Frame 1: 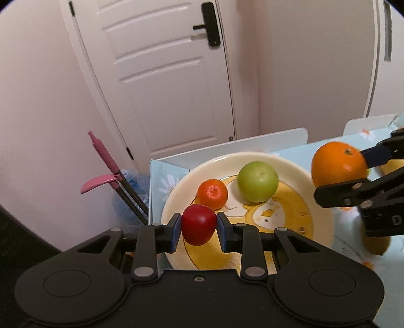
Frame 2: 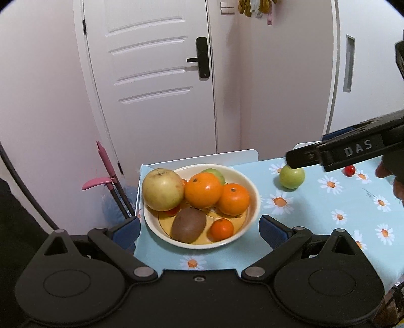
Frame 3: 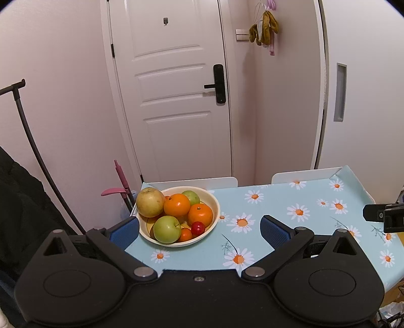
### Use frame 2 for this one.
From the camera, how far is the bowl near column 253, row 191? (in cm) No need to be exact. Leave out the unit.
32

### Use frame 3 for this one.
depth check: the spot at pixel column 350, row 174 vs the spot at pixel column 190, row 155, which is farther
spot at pixel column 190, row 155

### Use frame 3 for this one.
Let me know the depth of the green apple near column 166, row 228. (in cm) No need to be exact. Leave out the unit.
34

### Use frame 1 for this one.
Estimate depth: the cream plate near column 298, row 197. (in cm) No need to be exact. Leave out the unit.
23

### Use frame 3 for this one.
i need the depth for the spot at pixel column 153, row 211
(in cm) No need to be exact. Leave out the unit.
40

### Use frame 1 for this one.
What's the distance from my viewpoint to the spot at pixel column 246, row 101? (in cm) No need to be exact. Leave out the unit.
114

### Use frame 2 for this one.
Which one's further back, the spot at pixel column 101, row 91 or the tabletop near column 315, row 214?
spot at pixel column 101, row 91

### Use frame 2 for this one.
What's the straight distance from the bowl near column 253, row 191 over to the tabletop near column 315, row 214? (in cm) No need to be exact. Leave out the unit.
13

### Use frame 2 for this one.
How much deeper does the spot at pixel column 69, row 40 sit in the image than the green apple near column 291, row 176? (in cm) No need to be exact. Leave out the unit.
34

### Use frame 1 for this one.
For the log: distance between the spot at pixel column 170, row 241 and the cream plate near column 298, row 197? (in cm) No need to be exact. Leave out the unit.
19

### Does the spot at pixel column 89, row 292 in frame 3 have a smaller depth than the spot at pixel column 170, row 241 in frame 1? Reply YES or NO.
YES

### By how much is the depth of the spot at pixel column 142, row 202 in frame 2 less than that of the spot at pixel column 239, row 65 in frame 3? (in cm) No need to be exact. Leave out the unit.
77

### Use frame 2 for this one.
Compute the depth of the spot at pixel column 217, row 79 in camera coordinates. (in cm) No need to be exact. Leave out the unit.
111

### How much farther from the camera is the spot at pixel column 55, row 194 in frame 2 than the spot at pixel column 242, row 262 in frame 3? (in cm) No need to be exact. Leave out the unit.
29

